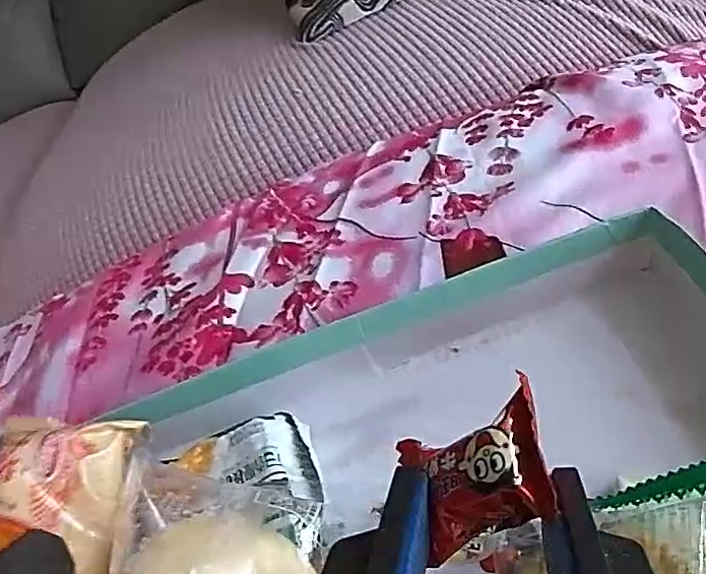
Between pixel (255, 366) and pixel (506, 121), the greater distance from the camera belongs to pixel (506, 121).
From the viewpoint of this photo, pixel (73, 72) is 34.2in away.
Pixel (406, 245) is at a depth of 11.5in.
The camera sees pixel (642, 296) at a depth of 8.6in.
